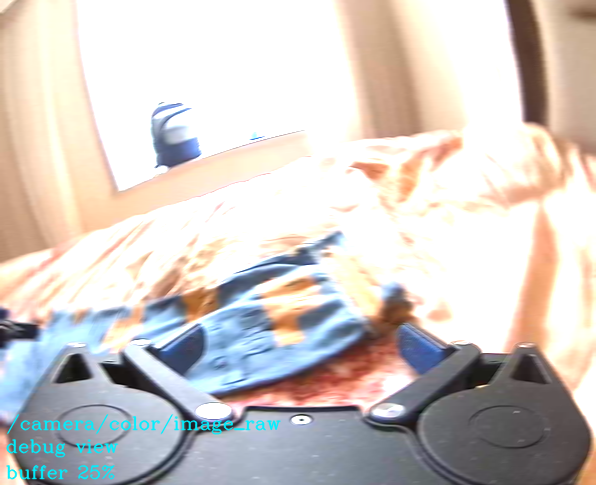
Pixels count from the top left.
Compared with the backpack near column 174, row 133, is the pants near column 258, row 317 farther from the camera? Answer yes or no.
No
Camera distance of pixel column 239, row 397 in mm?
145
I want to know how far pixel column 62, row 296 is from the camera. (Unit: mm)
357
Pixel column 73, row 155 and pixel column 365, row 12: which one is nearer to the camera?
pixel column 365, row 12
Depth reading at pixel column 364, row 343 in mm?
164
